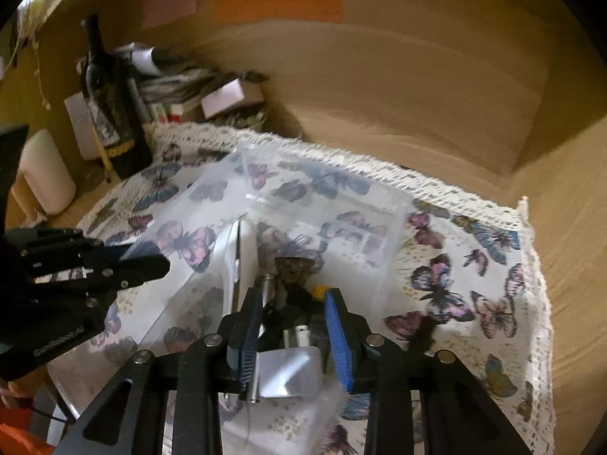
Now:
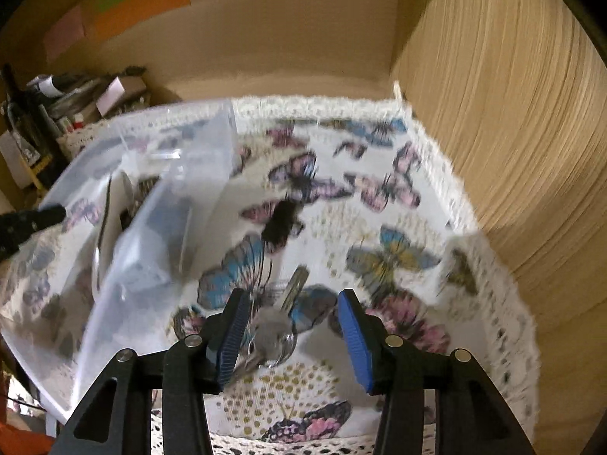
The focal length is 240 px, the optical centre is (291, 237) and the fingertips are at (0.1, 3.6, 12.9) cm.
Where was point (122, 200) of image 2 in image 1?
[254, 267]
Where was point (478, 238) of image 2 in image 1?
[544, 378]
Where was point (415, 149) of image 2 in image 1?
[522, 272]
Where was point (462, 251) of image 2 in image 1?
[531, 384]
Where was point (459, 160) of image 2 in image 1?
[559, 306]
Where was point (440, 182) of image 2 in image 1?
[535, 317]
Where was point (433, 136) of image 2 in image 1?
[543, 270]
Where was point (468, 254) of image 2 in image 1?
[534, 388]
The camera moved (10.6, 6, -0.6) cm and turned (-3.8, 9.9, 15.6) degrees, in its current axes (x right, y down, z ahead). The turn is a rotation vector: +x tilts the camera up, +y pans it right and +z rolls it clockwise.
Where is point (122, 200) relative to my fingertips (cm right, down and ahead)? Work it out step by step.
Same point in image 1: (254, 267)
Lens distortion: too large to triangulate
Depth by eye ≈ 18.2 cm
Right of the camera ≈ -15.9 cm
Down from the camera ≈ -3.5 cm
Offset = (right, down, depth) - fingertips = (-15.9, -3.5, 18.2) - (0.1, 3.6, 12.9) = (-16.0, -7.1, 5.3) cm
Between the fingers? no
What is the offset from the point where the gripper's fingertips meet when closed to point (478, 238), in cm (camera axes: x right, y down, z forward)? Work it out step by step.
Same point in image 1: (544, 378)
Lens distortion: too large to triangulate
Depth by eye ≈ 14.5 cm
Right of the camera ≈ 14.6 cm
Down from the camera ≈ 0.0 cm
Offset = (right, down, depth) - fingertips = (14.6, 0.0, 14.5) - (0.1, 3.6, 12.9) = (14.5, -3.6, 1.6) cm
Between the fingers? no
